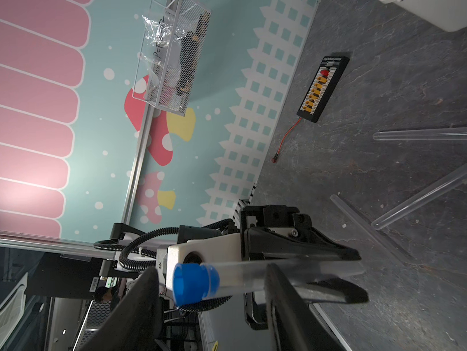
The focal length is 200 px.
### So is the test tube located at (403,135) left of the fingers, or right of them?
right

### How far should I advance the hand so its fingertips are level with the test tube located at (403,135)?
about 9.4 inches

